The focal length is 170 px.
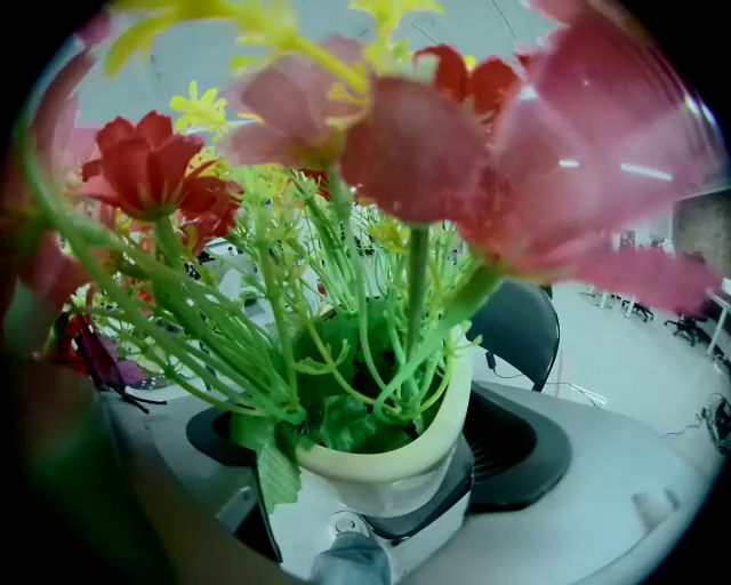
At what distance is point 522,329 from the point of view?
0.277 metres

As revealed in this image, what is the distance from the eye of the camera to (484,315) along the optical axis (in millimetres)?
348

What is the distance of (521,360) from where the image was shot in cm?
26.5

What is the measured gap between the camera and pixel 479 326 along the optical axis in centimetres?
35.6

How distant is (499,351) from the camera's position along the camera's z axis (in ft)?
1.015
